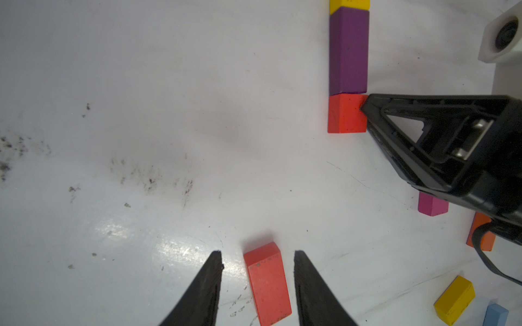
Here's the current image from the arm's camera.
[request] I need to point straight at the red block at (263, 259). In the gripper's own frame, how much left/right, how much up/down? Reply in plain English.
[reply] The in-plane displacement from the gripper axis to the red block at (263, 259) amounts to 0.4 centimetres to the right and 4.5 centimetres down.
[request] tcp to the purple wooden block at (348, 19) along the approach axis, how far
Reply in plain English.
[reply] The fingertips would come level with the purple wooden block at (348, 19) after a forward move of 10.8 centimetres.
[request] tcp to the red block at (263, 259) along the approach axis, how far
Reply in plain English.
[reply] The fingertips would come level with the red block at (263, 259) after a forward move of 3.4 centimetres.
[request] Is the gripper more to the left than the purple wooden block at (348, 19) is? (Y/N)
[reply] Y
